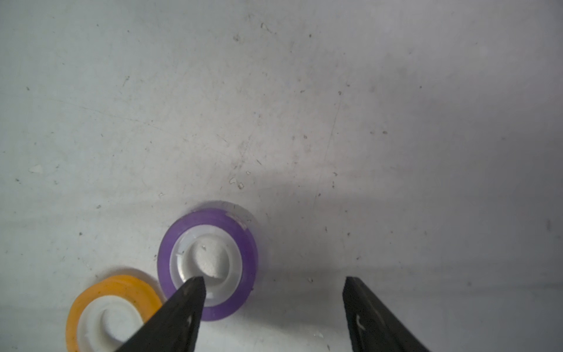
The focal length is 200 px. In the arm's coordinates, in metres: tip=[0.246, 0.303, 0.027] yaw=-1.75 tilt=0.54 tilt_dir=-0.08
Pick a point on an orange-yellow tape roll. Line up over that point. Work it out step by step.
Orange-yellow tape roll: pixel (124, 286)
Where the gripper would land: (277, 278)
Gap right in the picture ~ -0.083 m
Gap up in the picture ~ -0.005 m
Picture right, in the arm's axes = (cos(yaw), sin(yaw)) = (cos(-1.75), sin(-1.75)) = (-0.178, -0.984)
Picture up, in the arm's axes = (-sin(yaw), cos(yaw)) = (0.984, -0.178)
Move = gap right * picture right + gap up * picture up = -0.083 * (-0.178, -0.984) + (-0.005) * (0.984, -0.178) = (0.010, 0.083) m
New position = tip + move = (0.246, 0.303) + (0.010, 0.083) = (0.256, 0.386) m
Distance to move = sqrt(0.010**2 + 0.083**2) = 0.084 m
Already lined up (within 0.02 m)? 0.084 >= 0.02, so no
